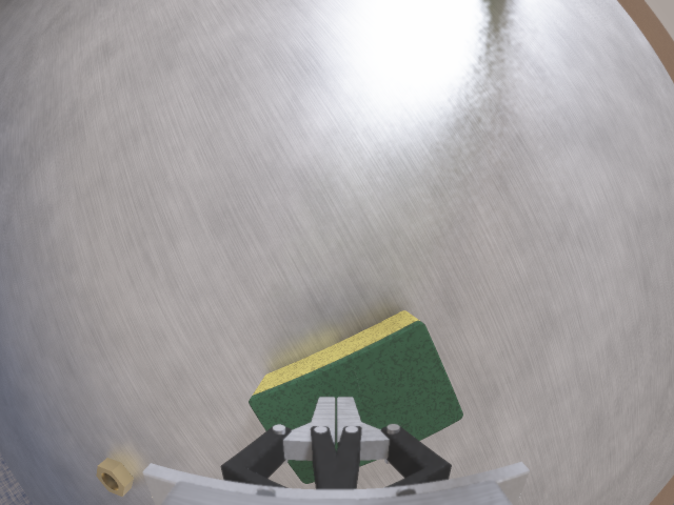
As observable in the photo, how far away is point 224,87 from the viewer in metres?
0.184

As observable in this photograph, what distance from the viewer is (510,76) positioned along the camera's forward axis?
0.606 feet

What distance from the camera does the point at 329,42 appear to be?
185mm

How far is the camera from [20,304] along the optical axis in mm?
179

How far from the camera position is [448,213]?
0.181 m

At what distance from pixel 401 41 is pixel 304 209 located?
0.495 feet

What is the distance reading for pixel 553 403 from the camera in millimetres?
176

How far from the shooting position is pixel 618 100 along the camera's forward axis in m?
0.185

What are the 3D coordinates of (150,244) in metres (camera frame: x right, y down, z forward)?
(-0.130, -0.006, 0.181)

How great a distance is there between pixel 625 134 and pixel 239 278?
0.372 meters

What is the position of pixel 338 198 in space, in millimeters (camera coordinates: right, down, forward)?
(1, -33, 181)

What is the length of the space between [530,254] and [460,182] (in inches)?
2.81

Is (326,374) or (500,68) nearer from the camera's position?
(326,374)

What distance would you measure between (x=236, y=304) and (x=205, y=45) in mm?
204

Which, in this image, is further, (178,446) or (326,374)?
(178,446)

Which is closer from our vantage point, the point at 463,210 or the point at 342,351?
the point at 342,351

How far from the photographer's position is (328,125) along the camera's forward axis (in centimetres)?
18.3
